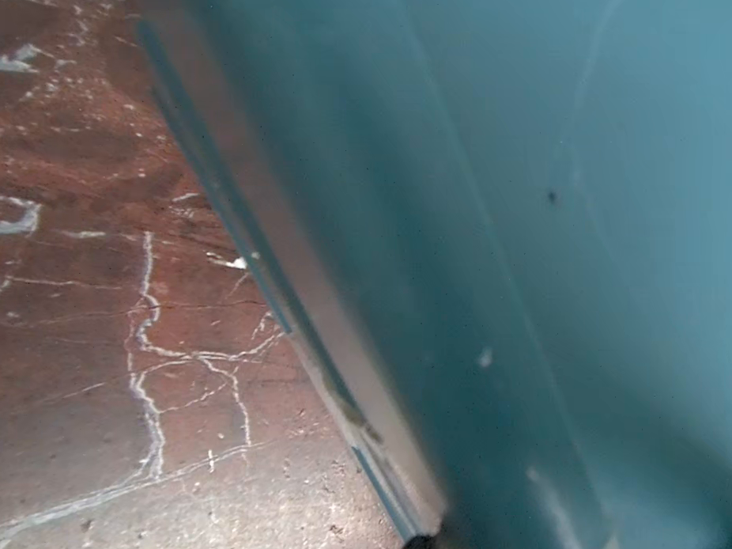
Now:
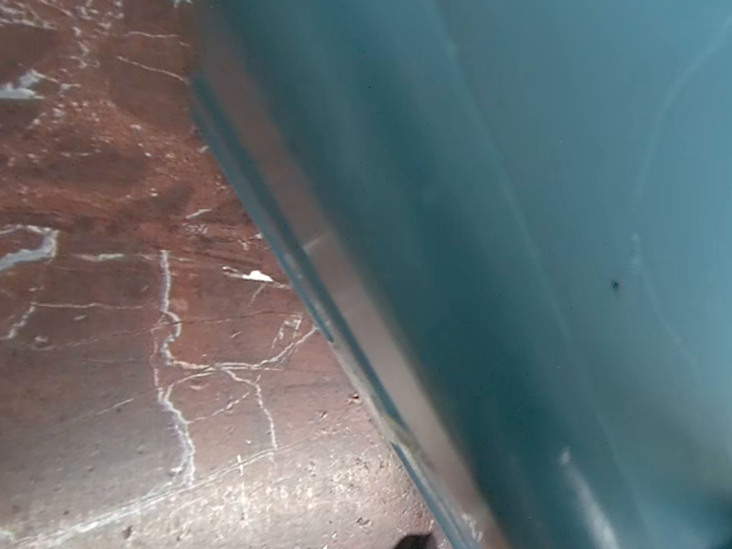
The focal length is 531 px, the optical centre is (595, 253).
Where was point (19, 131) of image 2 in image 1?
[10, 103]
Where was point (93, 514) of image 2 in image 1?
[51, 504]
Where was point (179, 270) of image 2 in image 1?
[161, 252]
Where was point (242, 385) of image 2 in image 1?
[218, 376]
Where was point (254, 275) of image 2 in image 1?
[237, 263]
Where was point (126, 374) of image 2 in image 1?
[98, 357]
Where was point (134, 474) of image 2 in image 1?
[99, 463]
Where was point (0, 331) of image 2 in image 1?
out of view
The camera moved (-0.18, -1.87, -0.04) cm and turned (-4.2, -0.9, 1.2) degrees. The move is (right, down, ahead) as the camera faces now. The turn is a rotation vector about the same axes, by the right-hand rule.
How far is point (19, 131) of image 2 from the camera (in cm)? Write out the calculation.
Match in image 1: (10, 103)
Lens distortion: small, but non-square pixels can throw off triangulation
Depth by eye ≈ 18.4 cm
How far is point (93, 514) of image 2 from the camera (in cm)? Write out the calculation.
Match in image 1: (51, 504)
Lens distortion: small, but non-square pixels can throw off triangulation
Depth by eye ≈ 20.8 cm
